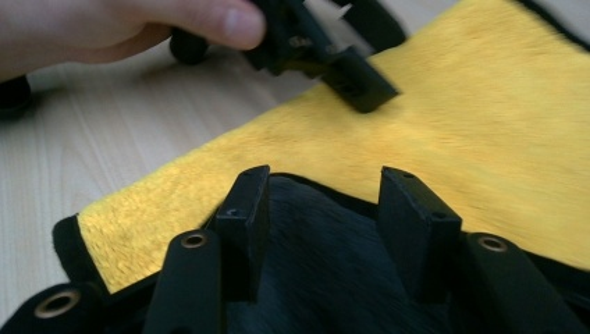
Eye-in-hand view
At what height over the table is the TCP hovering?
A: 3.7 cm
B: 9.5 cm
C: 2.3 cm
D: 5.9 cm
A: 3.7 cm
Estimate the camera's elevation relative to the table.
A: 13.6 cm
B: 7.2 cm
A: 13.6 cm
